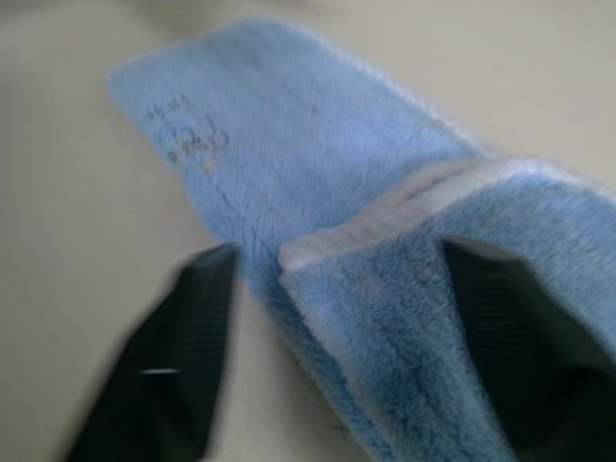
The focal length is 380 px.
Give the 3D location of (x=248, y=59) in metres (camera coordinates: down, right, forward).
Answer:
(-0.091, -0.029, 0.204)

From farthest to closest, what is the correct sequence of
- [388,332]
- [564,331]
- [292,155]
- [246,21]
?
[246,21], [292,155], [388,332], [564,331]

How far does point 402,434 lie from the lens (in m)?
0.099

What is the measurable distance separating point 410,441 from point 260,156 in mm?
117

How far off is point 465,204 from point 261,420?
96 millimetres

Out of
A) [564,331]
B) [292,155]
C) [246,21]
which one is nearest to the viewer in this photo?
[564,331]

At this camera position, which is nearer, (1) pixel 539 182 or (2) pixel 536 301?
(2) pixel 536 301

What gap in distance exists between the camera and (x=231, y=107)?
0.183 meters

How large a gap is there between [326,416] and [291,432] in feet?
0.037

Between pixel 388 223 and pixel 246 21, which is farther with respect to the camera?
pixel 246 21

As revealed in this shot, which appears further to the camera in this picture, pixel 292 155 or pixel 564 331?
pixel 292 155

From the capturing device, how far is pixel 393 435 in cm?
9.9

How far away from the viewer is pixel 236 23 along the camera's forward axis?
231mm

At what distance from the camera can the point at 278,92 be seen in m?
0.186

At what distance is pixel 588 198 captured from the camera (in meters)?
0.132

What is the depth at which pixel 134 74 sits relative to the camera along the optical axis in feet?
0.681

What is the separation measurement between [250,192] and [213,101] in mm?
63

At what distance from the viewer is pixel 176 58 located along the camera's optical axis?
0.210 meters

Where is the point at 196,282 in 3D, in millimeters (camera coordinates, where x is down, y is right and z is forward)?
(11, -21, 76)

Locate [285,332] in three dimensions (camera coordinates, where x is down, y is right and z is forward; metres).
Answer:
(0.033, -0.006, 0.122)

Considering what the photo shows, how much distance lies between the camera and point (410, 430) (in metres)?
0.098

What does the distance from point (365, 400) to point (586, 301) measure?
75mm

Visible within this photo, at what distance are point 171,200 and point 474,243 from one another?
120 millimetres
